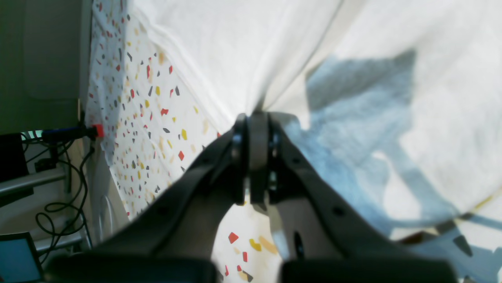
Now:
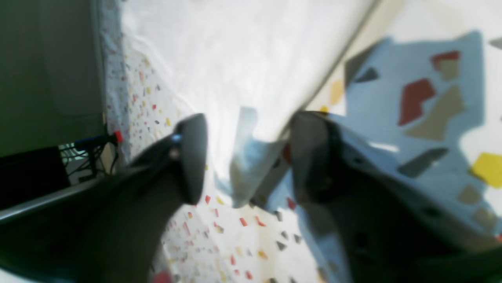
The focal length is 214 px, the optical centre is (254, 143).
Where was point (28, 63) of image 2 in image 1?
[60, 37]
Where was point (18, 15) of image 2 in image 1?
out of view
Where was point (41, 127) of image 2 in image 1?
[54, 106]
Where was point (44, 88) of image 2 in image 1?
[69, 67]
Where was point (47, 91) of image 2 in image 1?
[71, 70]
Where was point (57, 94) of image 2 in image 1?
[80, 75]
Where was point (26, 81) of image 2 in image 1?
[51, 56]
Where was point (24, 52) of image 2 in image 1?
[59, 26]
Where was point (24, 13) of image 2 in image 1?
out of view
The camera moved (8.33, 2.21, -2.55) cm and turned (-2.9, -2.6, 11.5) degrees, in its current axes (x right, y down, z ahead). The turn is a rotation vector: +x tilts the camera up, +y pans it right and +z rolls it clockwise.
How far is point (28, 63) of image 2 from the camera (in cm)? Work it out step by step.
Same point in image 1: (60, 37)
Lens distortion: too large to triangulate
Depth ≈ 43.5 cm
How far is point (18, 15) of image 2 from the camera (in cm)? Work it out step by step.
Same point in image 1: out of view, so can't triangulate
Depth ≈ 38.8 cm
